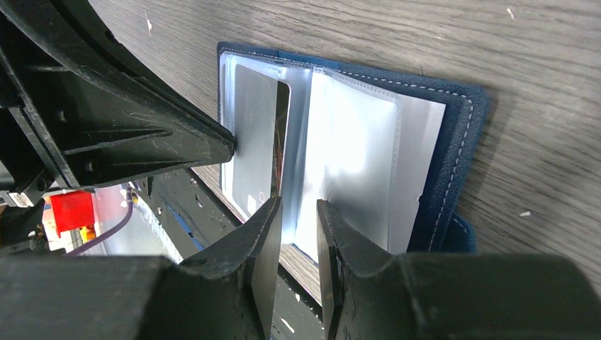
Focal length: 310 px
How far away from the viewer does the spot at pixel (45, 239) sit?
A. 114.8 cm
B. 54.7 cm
A
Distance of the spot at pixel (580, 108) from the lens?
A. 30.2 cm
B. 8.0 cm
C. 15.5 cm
B
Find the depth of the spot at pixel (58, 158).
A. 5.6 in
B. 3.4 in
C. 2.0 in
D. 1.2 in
A
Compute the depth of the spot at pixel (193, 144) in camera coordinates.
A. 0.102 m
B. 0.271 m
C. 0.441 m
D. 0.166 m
D
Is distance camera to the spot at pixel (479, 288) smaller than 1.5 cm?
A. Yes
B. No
B
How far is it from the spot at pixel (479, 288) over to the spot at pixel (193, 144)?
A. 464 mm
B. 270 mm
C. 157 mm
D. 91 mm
C
